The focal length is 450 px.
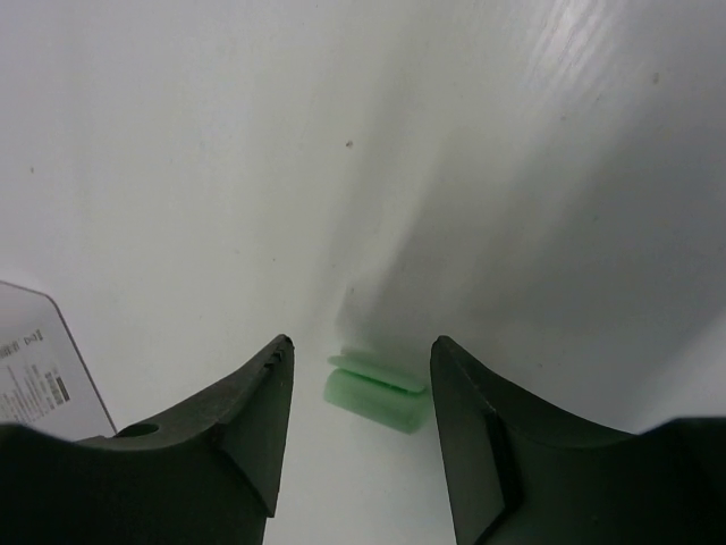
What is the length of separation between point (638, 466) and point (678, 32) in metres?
0.097

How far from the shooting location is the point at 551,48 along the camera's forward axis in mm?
106

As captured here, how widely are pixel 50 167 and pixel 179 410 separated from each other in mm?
225

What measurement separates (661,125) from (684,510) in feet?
0.314

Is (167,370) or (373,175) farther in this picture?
(167,370)

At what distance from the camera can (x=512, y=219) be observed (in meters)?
0.130

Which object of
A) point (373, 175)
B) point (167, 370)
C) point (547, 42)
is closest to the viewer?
point (547, 42)

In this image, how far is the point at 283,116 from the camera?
0.501 feet

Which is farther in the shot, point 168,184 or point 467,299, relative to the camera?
point 168,184

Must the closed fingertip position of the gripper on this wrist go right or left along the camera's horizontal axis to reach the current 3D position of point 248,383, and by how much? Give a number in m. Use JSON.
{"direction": "left", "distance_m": 0.025}

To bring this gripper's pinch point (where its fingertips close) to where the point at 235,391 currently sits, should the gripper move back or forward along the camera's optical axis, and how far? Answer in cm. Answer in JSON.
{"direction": "back", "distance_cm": 5.4}

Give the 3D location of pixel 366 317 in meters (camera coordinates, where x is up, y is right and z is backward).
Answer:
(-0.016, -0.001, -0.175)

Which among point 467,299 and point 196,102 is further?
point 196,102

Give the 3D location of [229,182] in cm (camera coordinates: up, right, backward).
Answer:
(3.8, -5.6, -17.9)

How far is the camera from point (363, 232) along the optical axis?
0.158 meters

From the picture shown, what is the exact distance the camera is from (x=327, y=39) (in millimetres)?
133

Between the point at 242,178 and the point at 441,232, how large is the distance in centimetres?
8.3

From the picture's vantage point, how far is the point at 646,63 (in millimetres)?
99

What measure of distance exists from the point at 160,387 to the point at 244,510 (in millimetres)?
241

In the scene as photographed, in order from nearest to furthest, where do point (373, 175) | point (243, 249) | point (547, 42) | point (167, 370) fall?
1. point (547, 42)
2. point (373, 175)
3. point (243, 249)
4. point (167, 370)

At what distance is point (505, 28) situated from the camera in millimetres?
109

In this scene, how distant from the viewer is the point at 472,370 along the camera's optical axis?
0.107 metres

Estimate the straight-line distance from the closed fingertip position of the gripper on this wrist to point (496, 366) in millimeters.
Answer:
47

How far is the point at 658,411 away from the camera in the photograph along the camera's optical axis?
0.436 feet

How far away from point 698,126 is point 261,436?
119mm

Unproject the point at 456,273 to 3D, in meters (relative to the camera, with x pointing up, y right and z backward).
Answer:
(0.001, 0.029, -0.146)

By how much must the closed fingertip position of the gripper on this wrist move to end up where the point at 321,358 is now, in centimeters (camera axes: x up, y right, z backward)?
(-1.3, -1.9, -5.0)
